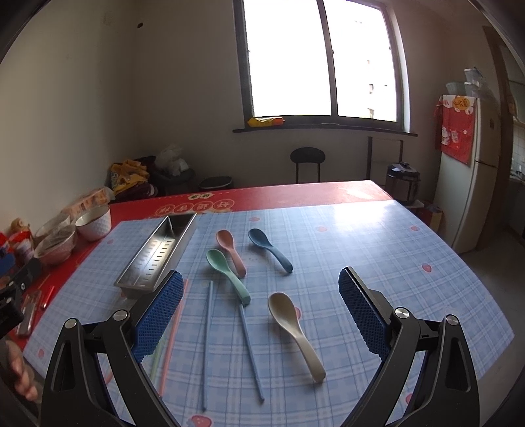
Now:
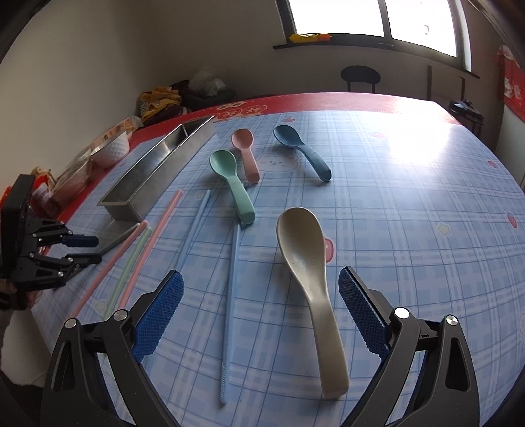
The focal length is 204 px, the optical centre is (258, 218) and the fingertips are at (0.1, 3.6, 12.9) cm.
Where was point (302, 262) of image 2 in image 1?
[285, 321]
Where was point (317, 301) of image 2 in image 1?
[298, 337]
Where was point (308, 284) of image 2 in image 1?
[291, 330]
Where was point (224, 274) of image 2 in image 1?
[240, 333]
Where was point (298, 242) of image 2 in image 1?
[280, 310]
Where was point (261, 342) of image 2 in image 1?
[273, 363]
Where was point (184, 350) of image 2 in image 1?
[228, 379]
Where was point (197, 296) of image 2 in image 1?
[227, 348]
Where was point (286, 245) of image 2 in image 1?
[274, 313]
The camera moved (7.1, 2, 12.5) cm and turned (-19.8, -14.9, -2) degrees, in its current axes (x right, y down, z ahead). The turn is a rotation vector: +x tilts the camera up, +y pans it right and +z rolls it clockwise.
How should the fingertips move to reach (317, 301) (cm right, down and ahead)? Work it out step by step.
In image 1: (298, 337)
Lens distortion: too large to triangulate
Estimated depth ≈ 11.5 cm
Right of the camera ≈ 3.6 cm
Down from the camera ≈ 5.1 cm
From the fingertips = (right, down, depth) - fingertips = (3.6, 5.1, 11.5) - (0.1, 3.6, 12.9) = (3.5, 1.5, -1.4) cm
Between the fingers? maybe
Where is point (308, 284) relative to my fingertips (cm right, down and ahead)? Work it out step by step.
In image 1: (291, 330)
Lens distortion: too large to triangulate
Estimated depth ≈ 12.8 cm
Right of the camera ≈ 3.3 cm
Down from the camera ≈ 4.4 cm
From the fingertips = (right, down, depth) - fingertips = (3.3, 4.4, 12.8) - (0.1, 3.6, 12.9) = (3.2, 0.8, -0.1) cm
Between the fingers? maybe
